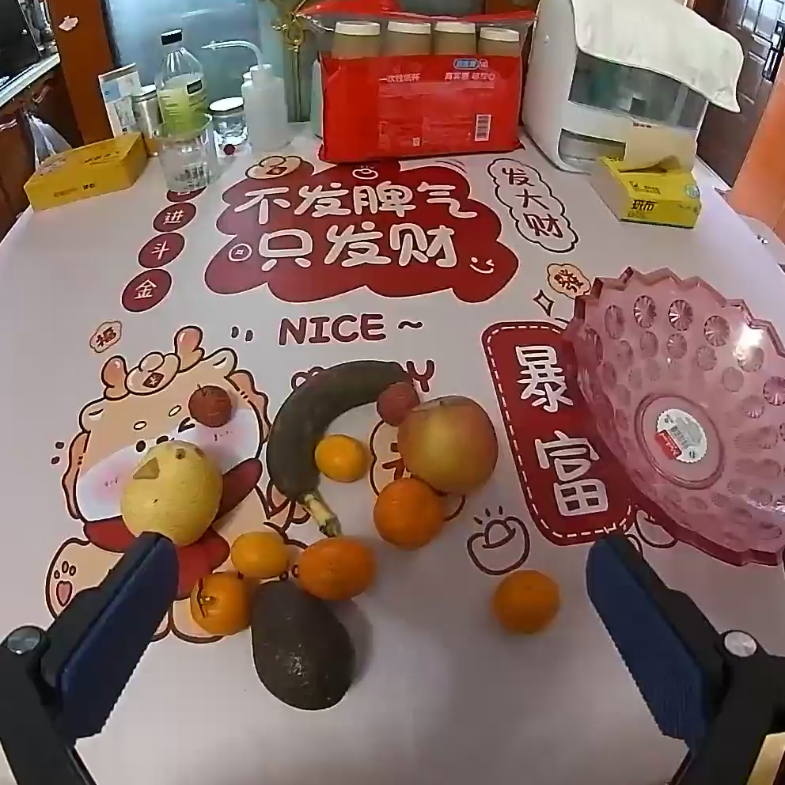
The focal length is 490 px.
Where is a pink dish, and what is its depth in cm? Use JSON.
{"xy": [698, 400], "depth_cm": 37.9}
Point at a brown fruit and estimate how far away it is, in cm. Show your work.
Location: (448, 443)
Opposite edges: (427, 401), (472, 491)
Apparent span = sqrt((472 - 427)^2 + (491 - 401)^2) = 101 px
Actual span: about 6.3 cm
Depth = focal length * actual span / apparent span = 490 * 6.3 / 101 = 30.6 cm
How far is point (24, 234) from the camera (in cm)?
53.6
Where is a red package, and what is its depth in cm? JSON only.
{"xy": [386, 108], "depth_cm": 53.4}
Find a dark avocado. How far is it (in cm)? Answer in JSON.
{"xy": [302, 650], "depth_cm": 22.9}
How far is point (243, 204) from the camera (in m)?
0.541
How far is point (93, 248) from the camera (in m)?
0.502
